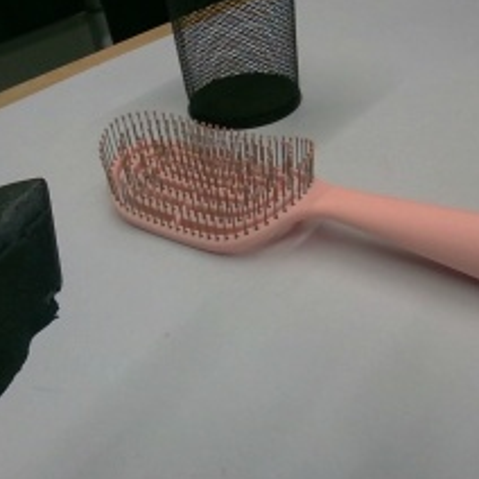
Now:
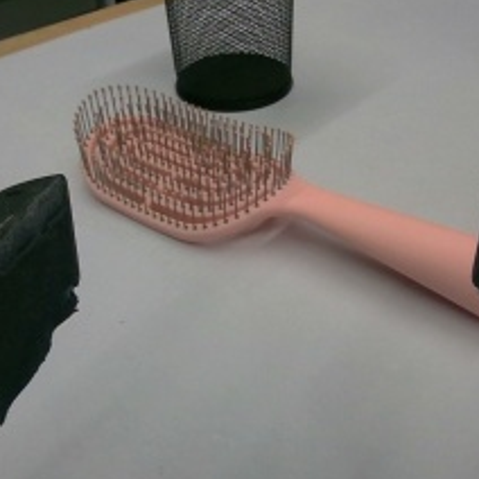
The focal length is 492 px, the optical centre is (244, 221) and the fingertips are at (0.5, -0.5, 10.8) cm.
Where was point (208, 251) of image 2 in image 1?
[241, 260]
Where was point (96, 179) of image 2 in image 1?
[124, 203]
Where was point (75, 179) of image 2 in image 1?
[103, 204]
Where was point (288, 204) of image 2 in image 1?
[315, 206]
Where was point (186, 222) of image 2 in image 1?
[217, 234]
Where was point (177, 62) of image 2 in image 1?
[188, 87]
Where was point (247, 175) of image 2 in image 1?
[271, 183]
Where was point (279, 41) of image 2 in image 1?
[285, 57]
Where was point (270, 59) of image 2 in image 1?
[277, 76]
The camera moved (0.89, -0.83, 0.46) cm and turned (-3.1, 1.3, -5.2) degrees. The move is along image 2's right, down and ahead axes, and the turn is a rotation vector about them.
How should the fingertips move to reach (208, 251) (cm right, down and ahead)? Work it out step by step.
Match in image 1: (241, 260)
Lens distortion: small
With the camera's turn undone = (241, 260) rotated by (3.1, -1.3, 5.2) degrees = (228, 232)
Disparity in x = 228 - 208 = 20 px
Pixels from centre = 228 - 244 = -16 px
Depth = (focal length * move right - pixels from centre * move ahead) / disparity = (492 * 0.89 - (-16) * 0.46) / 20 = (437.88 - (-7.36)) / 20 = 445.24 / 20 = 22.3 cm
Right of the camera = (x - centre x) * depth / focal length = (208 - 244) * 22.3 / 492 = -1.6 cm
Down from the camera = (y - centre y) * depth / focal length = (251 - 221) * 22.3 / 492 = 1.4 cm
From the fingertips = (right, down, depth) - fingertips = (-1.6, 1.4, 22.3) - (0.5, -0.5, 10.8) = (-2.1, 1.9, 11.5) cm
Would the fingertips close on that exact spot? no
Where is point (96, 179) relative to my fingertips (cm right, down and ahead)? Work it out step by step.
Match in image 1: (124, 203)
Lens distortion: small
With the camera's turn undone = (124, 203) rotated by (3.1, -1.3, 5.2) degrees = (115, 165)
Disparity in x = 115 - 96 = 19 px
Pixels from centre = 115 - 244 = -129 px
Depth = (focal length * move right - pixels from centre * move ahead) / disparity = (492 * 0.89 - (-129) * 0.46) / 19 = (437.88 - (-59.34)) / 19 = 497.22 / 19 = 26.2 cm
Right of the camera = (x - centre x) * depth / focal length = (96 - 244) * 26.2 / 492 = -7.9 cm
Down from the camera = (y - centre y) * depth / focal length = (179 - 221) * 26.2 / 492 = -2.2 cm
From the fingertips = (right, down, depth) - fingertips = (-7.9, -2.2, 26.2) - (0.5, -0.5, 10.8) = (-8.4, -1.7, 15.4) cm
Would the fingertips close on that exact spot? no
